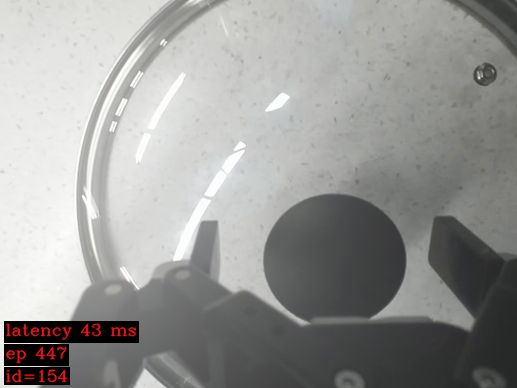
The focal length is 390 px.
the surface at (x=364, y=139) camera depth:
22 cm
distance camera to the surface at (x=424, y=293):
23 cm
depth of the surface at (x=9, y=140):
23 cm
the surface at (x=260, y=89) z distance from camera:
21 cm
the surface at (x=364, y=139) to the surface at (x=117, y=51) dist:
14 cm
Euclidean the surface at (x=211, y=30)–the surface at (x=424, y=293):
19 cm
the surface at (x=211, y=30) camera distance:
21 cm
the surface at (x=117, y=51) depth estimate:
22 cm
